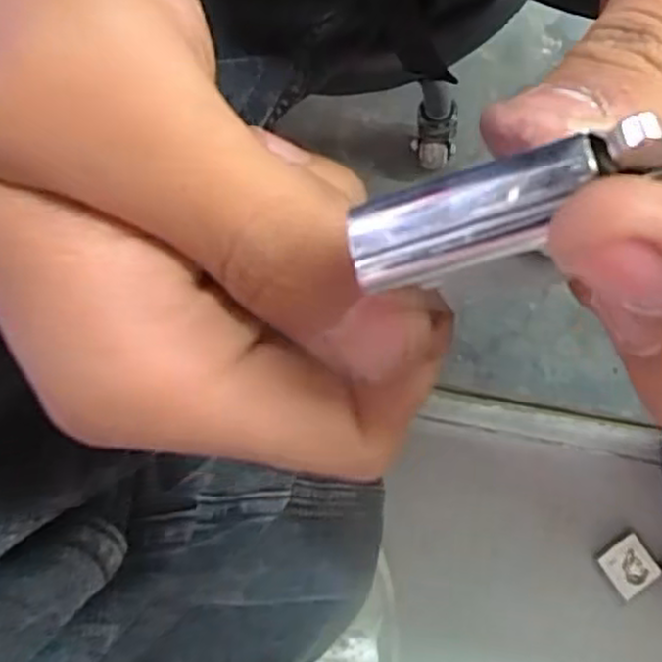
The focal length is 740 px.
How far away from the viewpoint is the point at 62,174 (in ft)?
0.302

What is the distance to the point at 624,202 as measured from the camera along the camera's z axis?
0.070 metres

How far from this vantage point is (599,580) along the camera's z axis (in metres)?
0.609

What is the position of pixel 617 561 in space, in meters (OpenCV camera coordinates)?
(0.226, 0.173, 0.595)

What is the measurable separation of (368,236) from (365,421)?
0.040 meters

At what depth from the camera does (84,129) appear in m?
0.088

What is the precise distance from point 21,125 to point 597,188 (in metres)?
0.066

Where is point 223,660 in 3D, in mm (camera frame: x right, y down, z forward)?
(-42, 136, 359)

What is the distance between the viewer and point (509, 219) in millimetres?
82

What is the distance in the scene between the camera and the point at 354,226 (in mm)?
91

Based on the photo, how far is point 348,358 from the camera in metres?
0.115

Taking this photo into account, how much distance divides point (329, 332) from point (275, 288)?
0.013 meters

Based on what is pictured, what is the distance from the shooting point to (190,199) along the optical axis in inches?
3.78

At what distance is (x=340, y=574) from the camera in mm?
440

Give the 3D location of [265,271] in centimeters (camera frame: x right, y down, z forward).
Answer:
(-0.8, -0.9, 10.3)
